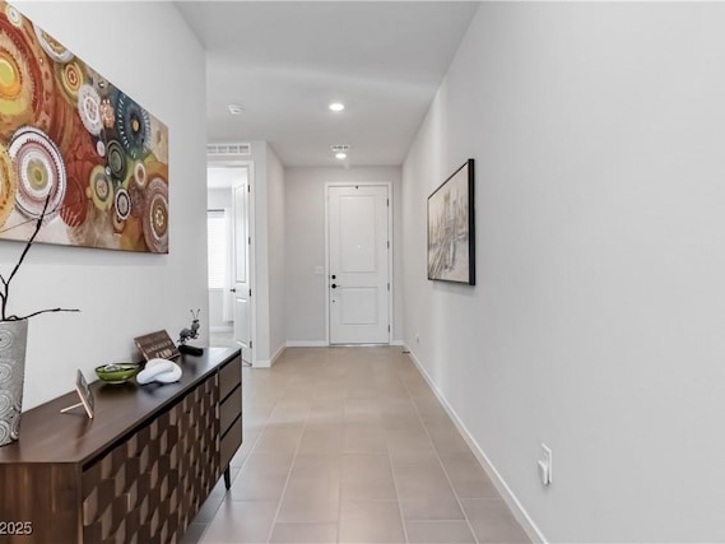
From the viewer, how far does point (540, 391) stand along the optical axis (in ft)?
6.05

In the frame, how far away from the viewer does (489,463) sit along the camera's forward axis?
2.55m

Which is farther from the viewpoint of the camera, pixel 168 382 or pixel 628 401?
pixel 168 382

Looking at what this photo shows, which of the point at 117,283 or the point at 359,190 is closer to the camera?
the point at 117,283

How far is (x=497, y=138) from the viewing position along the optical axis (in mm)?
2362

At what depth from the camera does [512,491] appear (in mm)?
2185

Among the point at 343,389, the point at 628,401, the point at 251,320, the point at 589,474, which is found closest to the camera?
the point at 628,401

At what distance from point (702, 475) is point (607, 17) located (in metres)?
1.21

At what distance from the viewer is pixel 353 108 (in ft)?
14.3

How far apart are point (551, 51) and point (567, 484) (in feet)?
5.13

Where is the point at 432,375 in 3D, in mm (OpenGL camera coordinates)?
(670, -984, -4441)

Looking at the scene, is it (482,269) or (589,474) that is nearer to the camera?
(589,474)

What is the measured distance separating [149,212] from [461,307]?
201cm

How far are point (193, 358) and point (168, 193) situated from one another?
0.90m

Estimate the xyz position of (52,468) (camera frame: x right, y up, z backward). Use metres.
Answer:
(-0.72, -0.46, -1.09)

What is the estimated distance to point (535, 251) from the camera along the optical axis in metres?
1.87

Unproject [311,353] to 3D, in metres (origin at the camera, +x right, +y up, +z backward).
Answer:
(-0.70, -1.12, -6.40)

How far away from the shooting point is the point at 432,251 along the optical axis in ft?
13.7

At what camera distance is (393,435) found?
10.7 ft

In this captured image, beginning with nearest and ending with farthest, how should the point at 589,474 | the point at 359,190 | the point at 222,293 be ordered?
1. the point at 589,474
2. the point at 359,190
3. the point at 222,293

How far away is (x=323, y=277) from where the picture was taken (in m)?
6.96

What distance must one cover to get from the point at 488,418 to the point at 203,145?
2.48m

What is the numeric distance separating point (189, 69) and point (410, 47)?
1.46m
